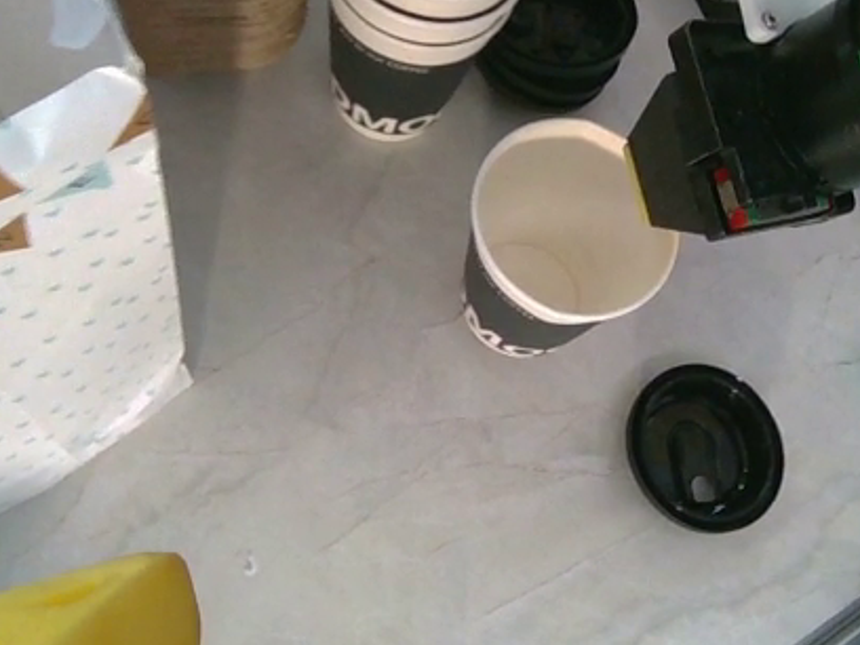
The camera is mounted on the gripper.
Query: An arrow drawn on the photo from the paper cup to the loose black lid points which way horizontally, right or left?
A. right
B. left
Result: A. right
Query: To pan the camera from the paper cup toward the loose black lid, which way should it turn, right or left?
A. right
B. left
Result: A. right
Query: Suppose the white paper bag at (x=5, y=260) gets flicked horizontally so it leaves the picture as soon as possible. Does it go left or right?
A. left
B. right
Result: A. left
